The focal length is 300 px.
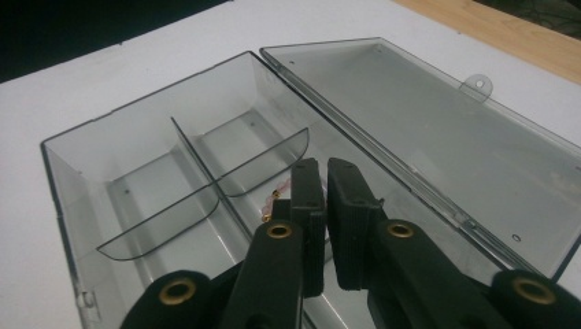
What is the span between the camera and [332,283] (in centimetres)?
14.0

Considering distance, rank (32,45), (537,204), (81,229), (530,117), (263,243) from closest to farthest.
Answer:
(263,243) < (81,229) < (537,204) < (530,117) < (32,45)

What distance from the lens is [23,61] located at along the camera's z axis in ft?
0.932

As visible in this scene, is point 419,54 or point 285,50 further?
point 419,54

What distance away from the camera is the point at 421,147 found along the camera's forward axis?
0.621 ft

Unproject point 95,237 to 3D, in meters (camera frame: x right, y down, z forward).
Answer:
(-0.095, 0.036, 0.145)

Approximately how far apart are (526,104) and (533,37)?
13.5cm

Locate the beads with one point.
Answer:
(267, 217)

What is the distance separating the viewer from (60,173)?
0.478 ft

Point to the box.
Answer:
(103, 158)

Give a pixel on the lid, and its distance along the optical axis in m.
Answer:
(424, 117), 0.205 m

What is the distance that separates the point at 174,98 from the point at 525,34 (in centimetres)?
33.5

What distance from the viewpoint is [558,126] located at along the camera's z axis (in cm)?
19.5

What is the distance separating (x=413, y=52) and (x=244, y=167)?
189 mm

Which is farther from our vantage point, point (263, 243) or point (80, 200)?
point (80, 200)

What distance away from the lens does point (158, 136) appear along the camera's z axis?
188 millimetres

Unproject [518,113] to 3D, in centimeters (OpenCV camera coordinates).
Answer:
(15.8, -3.5, 20.4)

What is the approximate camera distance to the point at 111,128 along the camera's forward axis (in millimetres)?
167

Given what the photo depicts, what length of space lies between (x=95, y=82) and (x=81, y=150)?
0.123 m

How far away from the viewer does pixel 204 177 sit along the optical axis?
18.4cm
